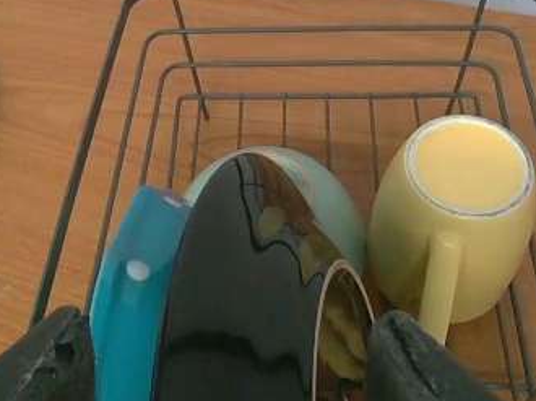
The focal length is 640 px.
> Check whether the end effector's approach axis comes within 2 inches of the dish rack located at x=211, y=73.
no
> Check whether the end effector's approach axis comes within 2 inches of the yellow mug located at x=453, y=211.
no
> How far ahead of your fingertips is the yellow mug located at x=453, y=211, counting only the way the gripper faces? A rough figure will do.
6 inches
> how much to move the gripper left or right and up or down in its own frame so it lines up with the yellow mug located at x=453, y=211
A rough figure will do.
right by 4 inches and down by 4 inches
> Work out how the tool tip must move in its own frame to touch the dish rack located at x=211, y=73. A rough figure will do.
left by 1 inch, down by 5 inches and forward by 16 inches
